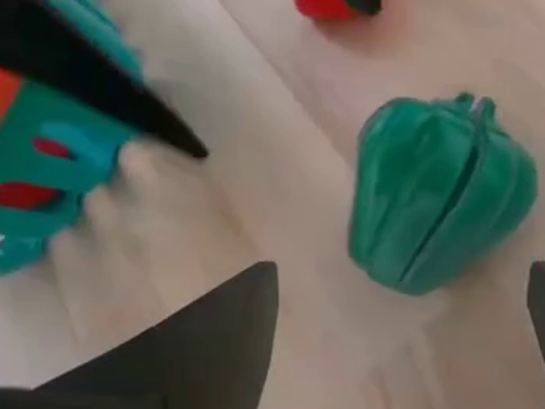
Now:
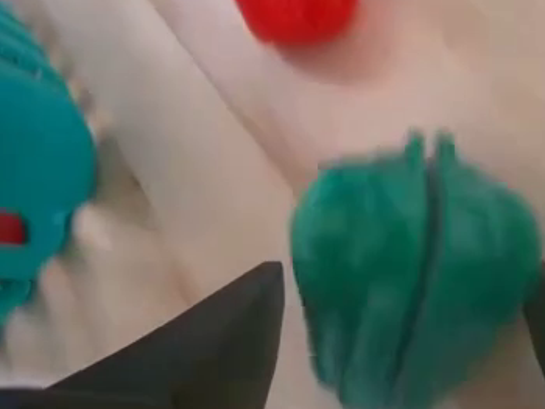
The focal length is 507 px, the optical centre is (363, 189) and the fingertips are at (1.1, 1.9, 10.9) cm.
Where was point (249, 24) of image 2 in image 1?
[297, 1]
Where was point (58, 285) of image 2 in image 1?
[104, 210]
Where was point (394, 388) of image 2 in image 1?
[408, 270]
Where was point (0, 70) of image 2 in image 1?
[79, 10]
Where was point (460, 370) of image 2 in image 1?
[460, 267]
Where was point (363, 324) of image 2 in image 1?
[399, 220]
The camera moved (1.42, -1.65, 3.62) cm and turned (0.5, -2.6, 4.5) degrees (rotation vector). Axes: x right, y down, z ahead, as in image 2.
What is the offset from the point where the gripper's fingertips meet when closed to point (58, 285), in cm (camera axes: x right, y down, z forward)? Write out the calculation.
Match in image 1: (104, 210)
Lens distortion: small
Without the rotation = (104, 210) rotated by (-0.5, 2.6, -4.5) degrees = (135, 233)
Parallax in x = 135 - 58 = 77 px
Pixels from centre = 135 - 363 = -228 px
Depth = (focal length * move right - pixels from centre * move ahead) / parallax = (507 * 1.42 - (-228) * 3.62) / 77 = (719.94 - (-825.36)) / 77 = 1545.3 / 77 = 20.1 cm
Right of the camera ≈ -12.3 cm
Down from the camera ≈ 3.8 cm
From the fingertips = (right, down, depth) - fingertips = (-12.3, 3.8, 20.1) - (1.1, 1.9, 10.9) = (-13.4, 1.9, 9.2) cm
Would closing now pinch that exact spot? no
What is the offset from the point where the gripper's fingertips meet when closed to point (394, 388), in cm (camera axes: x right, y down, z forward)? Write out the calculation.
Match in image 1: (408, 270)
Lens distortion: small
Without the rotation = (408, 270) rotated by (-0.5, 2.6, -4.5) degrees = (438, 270)
Parallax in y = 270 - 388 = -118 px
Pixels from centre = 270 - 189 = 81 px
Depth = (focal length * move down - pixels from centre * move ahead) / parallax = (507 * (-1.65) - 81 * 3.62) / (-118) = (-836.55 - 293.22) / (-118) = -1129.77 / (-118) = 9.6 cm
Right of the camera = (x - centre x) * depth / focal length = (394 - 363) * 9.6 / 507 = 0.6 cm
Down from the camera = (y - centre y) * depth / focal length = (388 - 189) * 9.6 / 507 = 3.8 cm
From the fingertips = (right, down, depth) - fingertips = (0.6, 3.8, 9.6) - (1.1, 1.9, 10.9) = (-0.5, 1.9, -1.3) cm
Would closing now pinch that exact spot? maybe
